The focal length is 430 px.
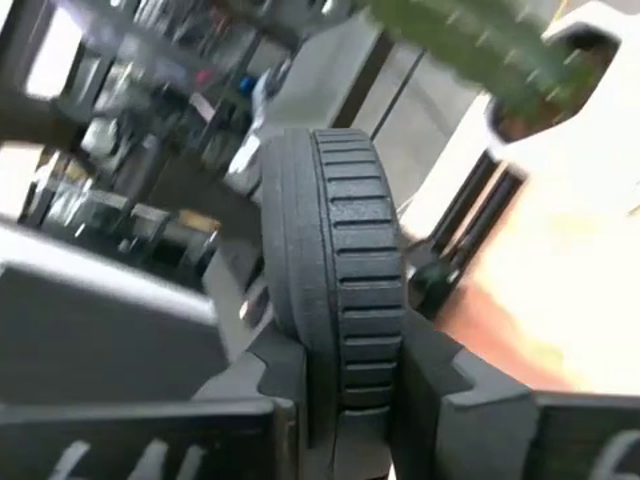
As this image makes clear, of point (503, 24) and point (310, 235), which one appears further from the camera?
point (503, 24)

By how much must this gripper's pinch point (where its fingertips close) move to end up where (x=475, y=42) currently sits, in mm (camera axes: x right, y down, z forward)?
(112, -169, 221)

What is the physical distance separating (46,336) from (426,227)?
9.658ft

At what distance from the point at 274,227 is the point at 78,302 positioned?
10.975 ft

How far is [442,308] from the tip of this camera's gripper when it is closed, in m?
0.49

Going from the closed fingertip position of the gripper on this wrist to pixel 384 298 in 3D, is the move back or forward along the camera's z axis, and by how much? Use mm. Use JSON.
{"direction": "back", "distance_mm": 34}

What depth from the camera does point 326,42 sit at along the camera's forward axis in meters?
1.03

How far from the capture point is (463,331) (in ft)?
1.72

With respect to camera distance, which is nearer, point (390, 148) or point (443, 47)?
point (443, 47)

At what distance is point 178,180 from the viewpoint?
0.44 metres

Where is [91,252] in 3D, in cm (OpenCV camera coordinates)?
(-185.0, 10.2, 339.4)

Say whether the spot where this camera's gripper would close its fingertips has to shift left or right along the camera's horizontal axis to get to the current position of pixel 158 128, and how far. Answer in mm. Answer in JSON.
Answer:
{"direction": "left", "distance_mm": 167}

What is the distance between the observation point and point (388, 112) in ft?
9.38

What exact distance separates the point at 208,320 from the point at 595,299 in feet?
10.02

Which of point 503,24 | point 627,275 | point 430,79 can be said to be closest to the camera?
point 503,24

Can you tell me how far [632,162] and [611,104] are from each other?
0.07m

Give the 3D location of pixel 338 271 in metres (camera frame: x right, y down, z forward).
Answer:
(0.003, 0.005, 0.075)

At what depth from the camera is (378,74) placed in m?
0.82

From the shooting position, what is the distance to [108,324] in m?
2.90

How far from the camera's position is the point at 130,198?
431mm

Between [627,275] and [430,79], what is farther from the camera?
[430,79]

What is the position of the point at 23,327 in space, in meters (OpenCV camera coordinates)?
(-1.962, 0.577, 2.743)

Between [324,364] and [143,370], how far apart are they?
10.097 feet

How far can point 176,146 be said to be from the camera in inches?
16.90

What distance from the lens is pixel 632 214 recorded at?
41.5 cm

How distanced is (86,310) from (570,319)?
3.15m

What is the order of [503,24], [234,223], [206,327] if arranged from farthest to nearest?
[206,327]
[234,223]
[503,24]
